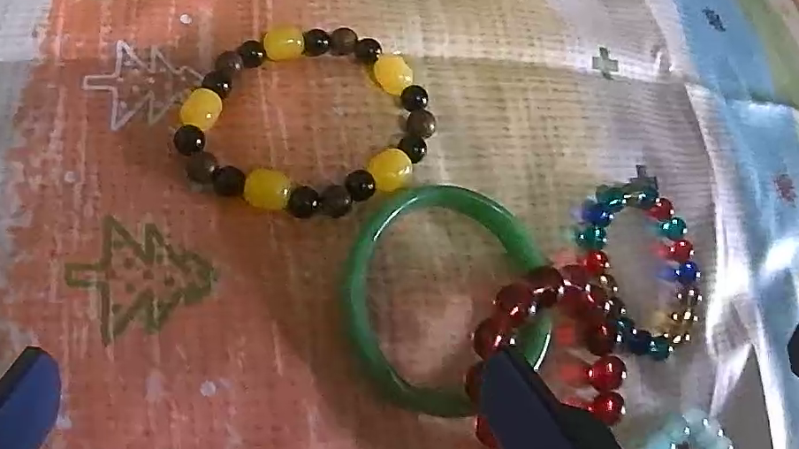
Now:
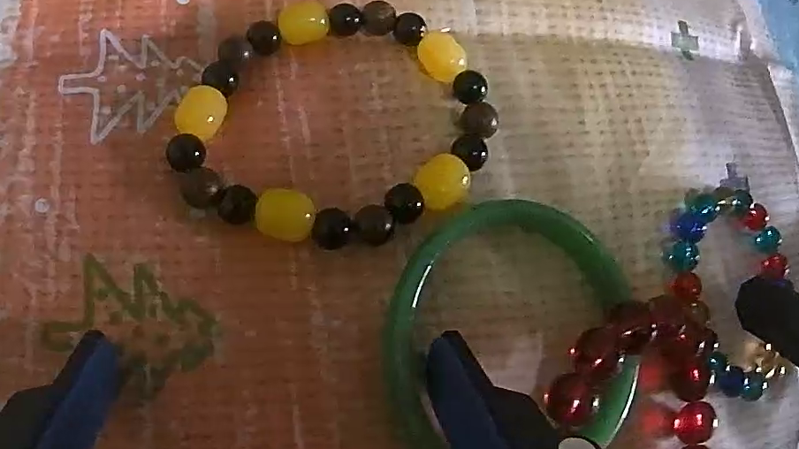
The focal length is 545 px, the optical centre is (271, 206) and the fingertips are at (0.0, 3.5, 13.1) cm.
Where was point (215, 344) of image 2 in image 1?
[212, 285]
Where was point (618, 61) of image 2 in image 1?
[541, 80]
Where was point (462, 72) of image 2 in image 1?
[409, 86]
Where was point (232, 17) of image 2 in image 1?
[226, 35]
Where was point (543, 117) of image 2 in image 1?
[474, 123]
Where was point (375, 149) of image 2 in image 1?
[337, 144]
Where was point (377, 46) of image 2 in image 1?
[342, 64]
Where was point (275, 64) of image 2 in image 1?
[260, 74]
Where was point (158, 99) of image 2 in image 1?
[166, 98]
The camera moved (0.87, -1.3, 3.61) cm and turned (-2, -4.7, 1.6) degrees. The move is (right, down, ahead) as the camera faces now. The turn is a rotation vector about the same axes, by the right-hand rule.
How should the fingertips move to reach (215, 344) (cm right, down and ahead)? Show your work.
Same point in image 1: (212, 285)
Lens distortion: small
With the camera's turn undone = (212, 285) rotated by (2, 4.7, -1.6) degrees = (259, 266)
Parallax in y = 266 - 344 = -78 px
Pixels from centre = 266 - 206 = 60 px
Depth = (focal length * move down - pixels from centre * move ahead) / parallax = (545 * (-1.3) - 60 * 3.61) / (-78) = (-708.5 - 216.6) / (-78) = -925.1 / (-78) = 11.9 cm
Right of the camera = (x - centre x) * depth / focal length = (215 - 271) * 11.9 / 545 = -1.2 cm
Down from the camera = (y - centre y) * depth / focal length = (344 - 206) * 11.9 / 545 = 3.0 cm
Offset = (right, down, depth) - fingertips = (-1.2, 3.0, 11.9) - (0.0, 3.5, 13.1) = (-1.2, -0.5, -1.2) cm
Would closing now pinch that exact spot? yes
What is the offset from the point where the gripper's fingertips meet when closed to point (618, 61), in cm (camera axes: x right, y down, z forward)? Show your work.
Same point in image 1: (541, 80)
Lens distortion: too large to triangulate
Depth by eye ~ 14.8 cm
Right of the camera ~ 11.4 cm
Down from the camera ~ -4.8 cm
Offset = (right, down, depth) - fingertips = (11.4, -4.8, 14.8) - (0.0, 3.5, 13.1) = (11.4, -8.3, 1.7) cm
Would closing now pinch that exact spot? no
